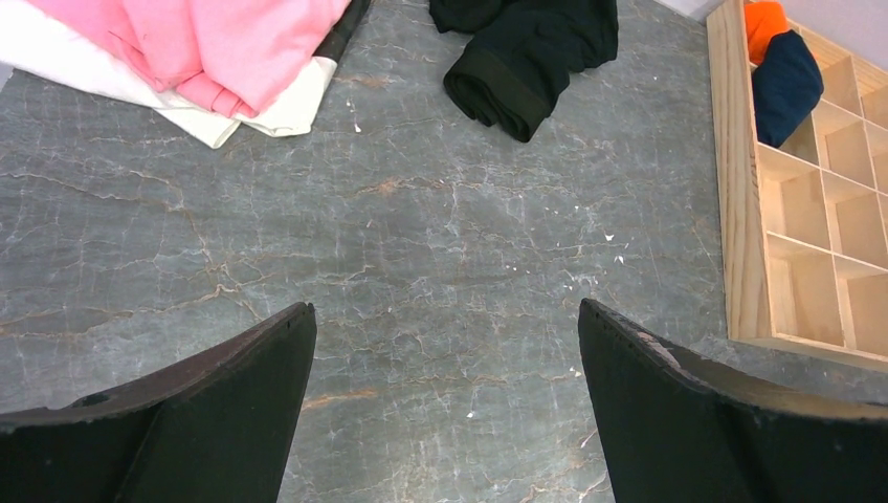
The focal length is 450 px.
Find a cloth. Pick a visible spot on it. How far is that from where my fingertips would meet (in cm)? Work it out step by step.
Where the fingertips would meet: at (444, 309), depth ≈ 14.9 cm
Cloth: at (787, 79), depth ≈ 52.3 cm
Forward = object depth - fingertip depth = 52.3 - 14.9 = 37.4 cm
Right of the fingertips ≈ 39.6 cm
Down from the fingertips ≈ -22.2 cm
Total distance = √(forward² + right² + down²) = √(37.4² + 39.6² + (-22.2)²) = 58.8 cm
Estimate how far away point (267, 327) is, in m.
0.114
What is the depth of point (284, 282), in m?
0.337
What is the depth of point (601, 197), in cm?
46.9
